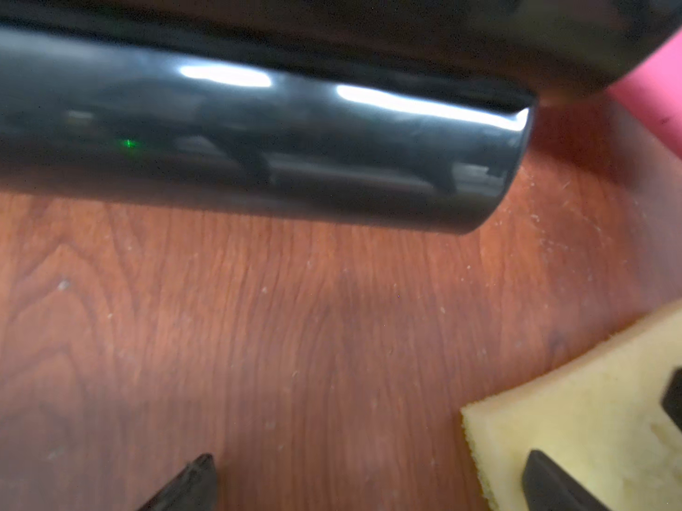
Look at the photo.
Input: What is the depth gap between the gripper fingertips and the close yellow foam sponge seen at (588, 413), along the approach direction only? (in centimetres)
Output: Approximately 1.4 centimeters
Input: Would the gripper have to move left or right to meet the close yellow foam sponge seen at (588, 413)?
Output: Right
